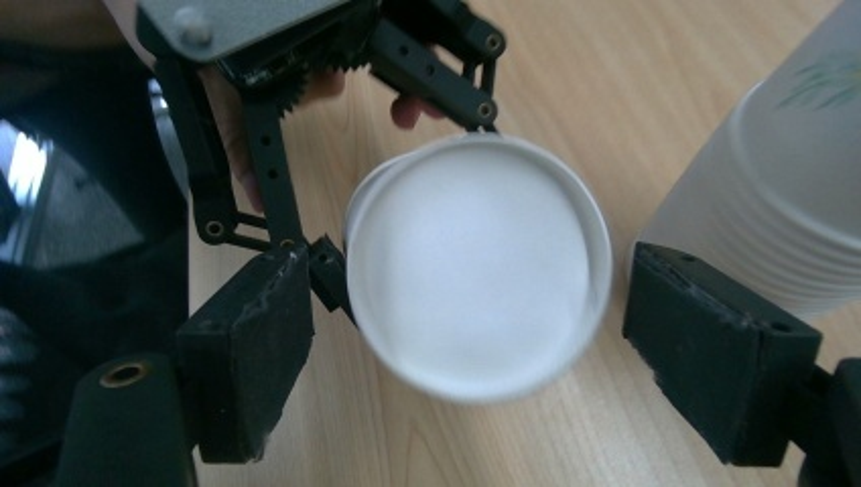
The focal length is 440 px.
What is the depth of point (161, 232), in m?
0.467
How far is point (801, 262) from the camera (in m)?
0.132
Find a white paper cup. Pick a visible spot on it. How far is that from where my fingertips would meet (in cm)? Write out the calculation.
Where the fingertips would meet: at (464, 268), depth ≈ 11.2 cm
White paper cup: at (482, 327), depth ≈ 13.2 cm
Forward = object depth - fingertip depth = 13.2 - 11.2 = 2.0 cm
Right of the fingertips ≈ 0.7 cm
Down from the fingertips ≈ 1.9 cm
Distance = √(forward² + right² + down²) = √(2.0² + 0.7² + 1.9²) = 2.8 cm
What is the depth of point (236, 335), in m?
0.065
